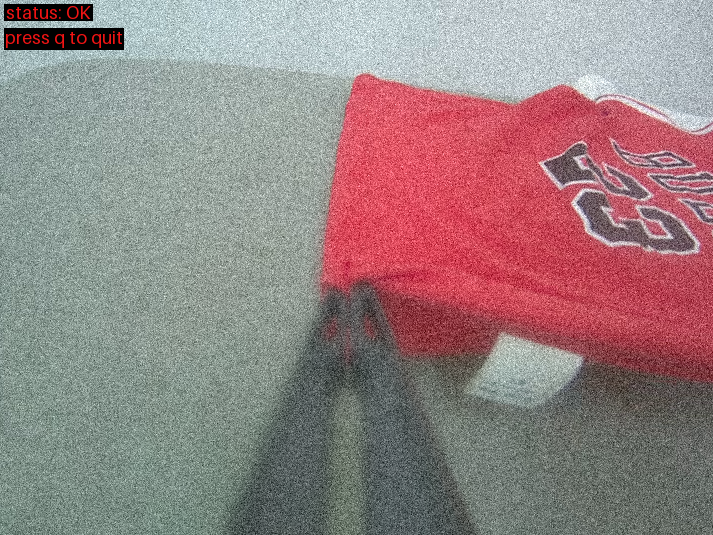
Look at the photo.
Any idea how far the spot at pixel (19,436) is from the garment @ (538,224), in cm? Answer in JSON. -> {"value_cm": 25.9}
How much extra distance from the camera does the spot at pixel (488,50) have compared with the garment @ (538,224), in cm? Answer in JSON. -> {"value_cm": 32.5}
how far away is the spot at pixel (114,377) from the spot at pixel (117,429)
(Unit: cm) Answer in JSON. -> {"value_cm": 2.1}
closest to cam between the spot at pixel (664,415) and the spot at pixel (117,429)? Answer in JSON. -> {"value": "spot at pixel (117,429)"}
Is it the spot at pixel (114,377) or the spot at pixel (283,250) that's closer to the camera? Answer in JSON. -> {"value": "spot at pixel (114,377)"}
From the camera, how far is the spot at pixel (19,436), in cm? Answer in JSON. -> {"value_cm": 11.5}
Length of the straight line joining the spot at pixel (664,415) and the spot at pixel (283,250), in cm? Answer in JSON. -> {"value_cm": 18.6}
